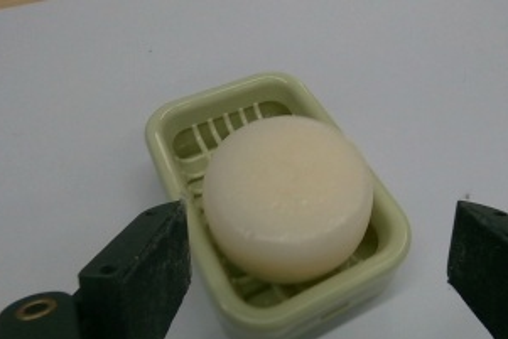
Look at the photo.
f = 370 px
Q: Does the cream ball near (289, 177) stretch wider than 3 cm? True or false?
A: true
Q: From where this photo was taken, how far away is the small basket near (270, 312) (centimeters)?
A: 12.9 cm
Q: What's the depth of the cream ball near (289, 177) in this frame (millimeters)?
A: 139 mm
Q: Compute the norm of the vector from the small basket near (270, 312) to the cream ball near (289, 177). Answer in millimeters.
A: 50 mm
